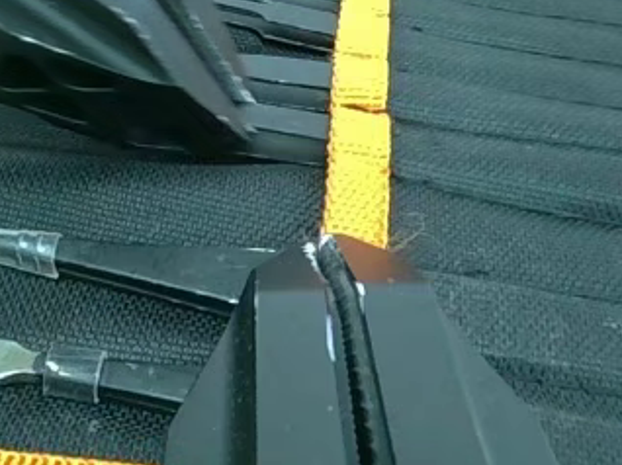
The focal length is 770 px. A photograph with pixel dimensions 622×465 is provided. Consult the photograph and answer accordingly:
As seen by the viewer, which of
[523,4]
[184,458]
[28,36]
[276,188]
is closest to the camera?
[184,458]

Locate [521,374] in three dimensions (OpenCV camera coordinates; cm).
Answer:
(2.7, 1.8, 10.3)

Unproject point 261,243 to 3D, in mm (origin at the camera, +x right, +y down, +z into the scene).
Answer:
(-8, 2, 115)

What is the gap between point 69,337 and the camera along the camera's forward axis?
103 millimetres

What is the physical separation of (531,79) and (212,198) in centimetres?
6.9

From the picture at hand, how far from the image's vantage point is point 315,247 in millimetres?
96

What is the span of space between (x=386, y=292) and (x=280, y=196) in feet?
0.156

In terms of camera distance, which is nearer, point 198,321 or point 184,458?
point 184,458

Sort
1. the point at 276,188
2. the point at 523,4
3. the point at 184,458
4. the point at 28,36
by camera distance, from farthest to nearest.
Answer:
the point at 523,4
the point at 276,188
the point at 28,36
the point at 184,458

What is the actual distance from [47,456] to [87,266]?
0.093ft

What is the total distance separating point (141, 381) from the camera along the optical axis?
99mm

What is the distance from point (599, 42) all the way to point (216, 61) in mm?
86

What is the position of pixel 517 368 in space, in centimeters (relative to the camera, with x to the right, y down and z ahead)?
(2.7, 1.8, 10.3)

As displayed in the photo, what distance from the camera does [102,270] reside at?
10.8cm

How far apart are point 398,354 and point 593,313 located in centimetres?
5.3

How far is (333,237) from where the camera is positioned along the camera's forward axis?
0.317 ft

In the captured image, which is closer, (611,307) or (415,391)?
(415,391)

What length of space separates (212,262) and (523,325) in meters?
0.044

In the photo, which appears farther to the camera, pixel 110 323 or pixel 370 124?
pixel 370 124

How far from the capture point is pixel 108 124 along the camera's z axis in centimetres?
12.1

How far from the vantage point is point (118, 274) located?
0.108 meters

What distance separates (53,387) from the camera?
0.097 m

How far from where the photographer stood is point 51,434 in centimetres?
9.3
